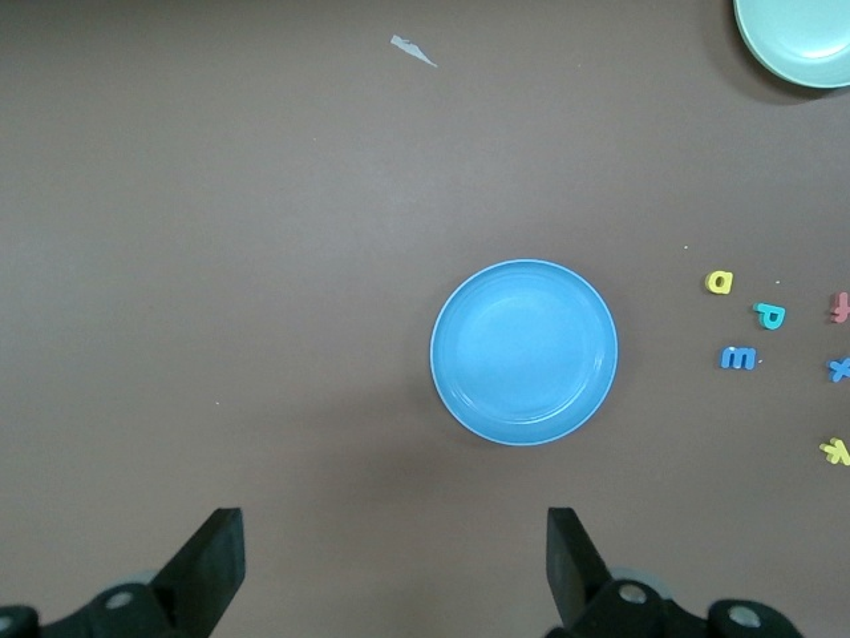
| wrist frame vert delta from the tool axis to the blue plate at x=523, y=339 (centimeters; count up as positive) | 1.2 |
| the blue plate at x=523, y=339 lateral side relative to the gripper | right |
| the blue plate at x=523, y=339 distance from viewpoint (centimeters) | 55.5 |
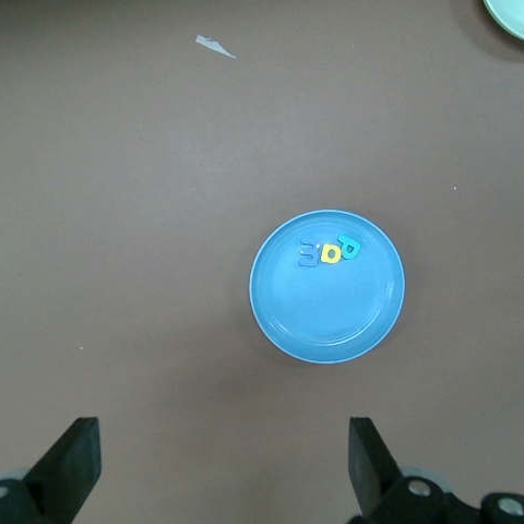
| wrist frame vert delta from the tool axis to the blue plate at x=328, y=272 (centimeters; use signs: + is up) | 2.1 |
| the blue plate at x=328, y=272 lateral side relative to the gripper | right |
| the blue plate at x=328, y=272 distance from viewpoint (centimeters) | 55.1 |
